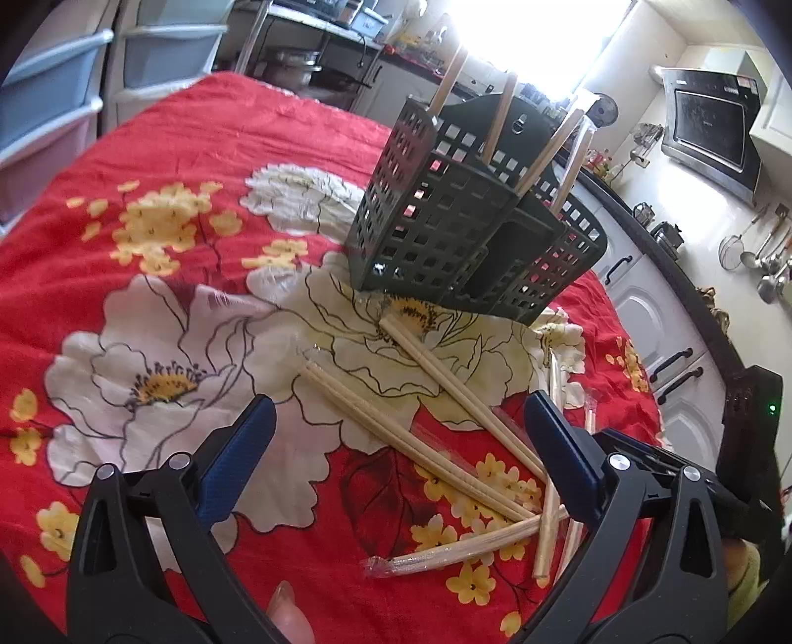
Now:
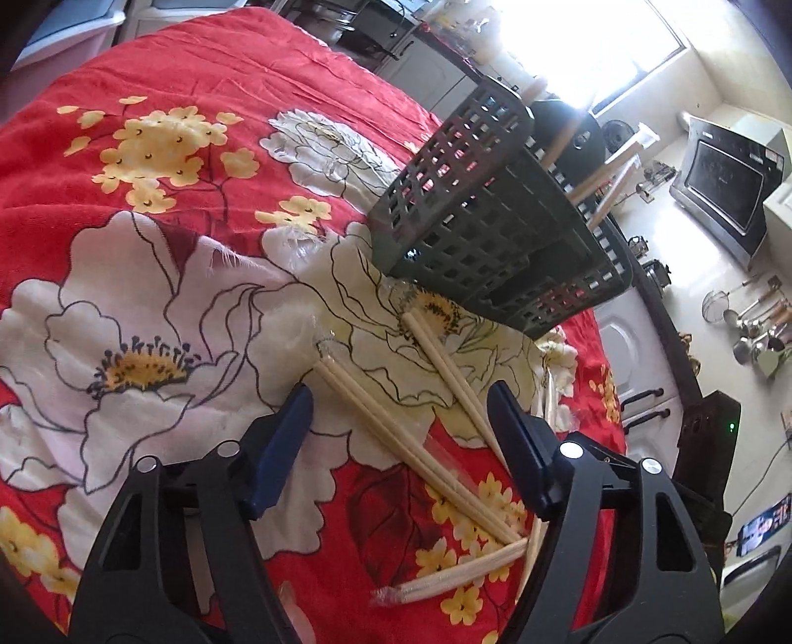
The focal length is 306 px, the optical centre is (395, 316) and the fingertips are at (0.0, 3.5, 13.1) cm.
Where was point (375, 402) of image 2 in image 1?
[358, 396]
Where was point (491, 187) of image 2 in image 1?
[426, 193]
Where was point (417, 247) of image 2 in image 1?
[380, 261]
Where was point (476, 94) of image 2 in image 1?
[403, 115]
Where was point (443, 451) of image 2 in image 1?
[432, 435]
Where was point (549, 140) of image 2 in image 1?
[486, 134]
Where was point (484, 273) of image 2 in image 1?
[450, 270]
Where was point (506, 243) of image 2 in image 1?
[457, 239]
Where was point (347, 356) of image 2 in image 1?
[330, 360]
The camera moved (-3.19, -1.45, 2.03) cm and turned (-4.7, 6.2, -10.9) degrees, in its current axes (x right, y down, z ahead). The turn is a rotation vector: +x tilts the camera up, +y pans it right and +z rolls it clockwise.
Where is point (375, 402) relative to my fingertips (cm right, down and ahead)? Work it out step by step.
Same point in image 1: (358, 396)
Lens distortion: small
Without the rotation = (358, 396) rotated by (4.7, -6.2, 10.9) degrees = (313, 360)
Parallax in x = 313 - 375 = -62 px
Pixels from centre = 313 - 395 = -82 px
Depth = (focal length · move right - pixels from centre · move ahead) / parallax = (306 · (-3.19) - (-82) · 2.03) / (-62) = (-976.14 - (-166.46)) / (-62) = -809.68 / (-62) = 13.1 cm
Right of the camera = (x - centre x) · depth / focal length = (375 - 395) · 13.1 / 306 = -0.9 cm
Down from the camera = (y - centre y) · depth / focal length = (402 - 316) · 13.1 / 306 = 3.7 cm
Offset = (right, down, depth) - fingertips = (-0.9, 3.7, 13.1) - (0.0, 3.5, 13.1) = (-0.9, 0.2, 0.0) cm
Would closing now pinch that exact spot? yes
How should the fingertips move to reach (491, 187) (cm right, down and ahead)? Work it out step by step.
Same point in image 1: (426, 193)
Lens distortion: too large to triangulate
Depth by eye ≈ 12.0 cm
Right of the camera ≈ 4.2 cm
Down from the camera ≈ -5.6 cm
Offset = (right, down, depth) - fingertips = (4.2, -5.6, 12.0) - (0.0, 3.5, 13.1) = (4.2, -9.1, -1.1) cm
Would closing now pinch that exact spot? no
